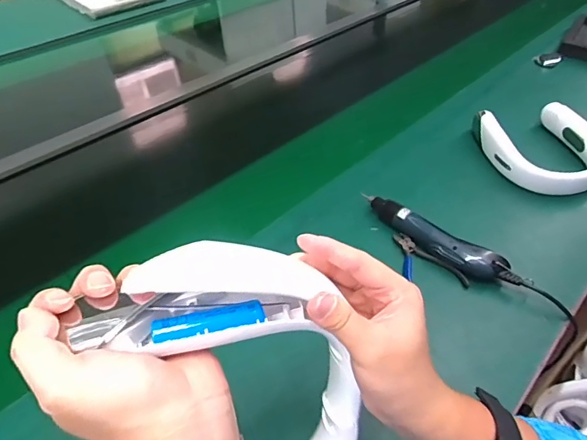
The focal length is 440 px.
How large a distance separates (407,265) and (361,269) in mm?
306

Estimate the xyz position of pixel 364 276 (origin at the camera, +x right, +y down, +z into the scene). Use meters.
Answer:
(0.051, 0.039, 0.311)

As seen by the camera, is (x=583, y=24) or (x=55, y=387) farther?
(x=583, y=24)

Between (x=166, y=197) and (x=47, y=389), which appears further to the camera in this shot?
(x=166, y=197)

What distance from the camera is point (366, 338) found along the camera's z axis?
286 millimetres

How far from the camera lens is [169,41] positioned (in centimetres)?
246.4

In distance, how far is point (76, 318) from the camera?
0.891 ft

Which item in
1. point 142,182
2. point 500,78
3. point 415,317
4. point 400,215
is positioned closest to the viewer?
point 415,317

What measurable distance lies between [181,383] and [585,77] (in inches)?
44.47

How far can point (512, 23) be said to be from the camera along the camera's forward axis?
1224mm

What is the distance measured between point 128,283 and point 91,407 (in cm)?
6.2

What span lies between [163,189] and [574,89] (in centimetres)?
120.0

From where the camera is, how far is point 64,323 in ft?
0.873

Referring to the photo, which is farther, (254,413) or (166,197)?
(166,197)

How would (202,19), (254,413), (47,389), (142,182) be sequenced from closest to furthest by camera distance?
(47,389)
(254,413)
(142,182)
(202,19)

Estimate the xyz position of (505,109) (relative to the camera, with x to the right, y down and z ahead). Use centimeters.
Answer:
(46.5, -24.4, 91.5)

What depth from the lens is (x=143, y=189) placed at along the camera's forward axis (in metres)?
1.462

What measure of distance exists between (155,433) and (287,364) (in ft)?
0.821

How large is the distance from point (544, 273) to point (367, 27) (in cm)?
195.8

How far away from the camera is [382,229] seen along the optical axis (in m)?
0.643

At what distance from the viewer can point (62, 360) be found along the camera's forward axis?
0.237m

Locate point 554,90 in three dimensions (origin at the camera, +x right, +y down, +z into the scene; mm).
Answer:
(605, -300, 956)

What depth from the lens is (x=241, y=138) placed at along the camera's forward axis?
1464 millimetres
